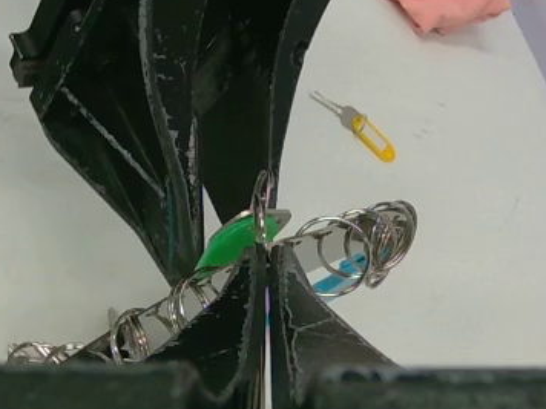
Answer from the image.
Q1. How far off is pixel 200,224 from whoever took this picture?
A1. 19.0cm

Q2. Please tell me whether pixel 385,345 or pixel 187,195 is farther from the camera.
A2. pixel 385,345

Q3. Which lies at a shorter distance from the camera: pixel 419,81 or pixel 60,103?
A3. pixel 60,103

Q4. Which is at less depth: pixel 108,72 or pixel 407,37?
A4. pixel 108,72

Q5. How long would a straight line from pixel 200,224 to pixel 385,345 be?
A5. 26.0cm

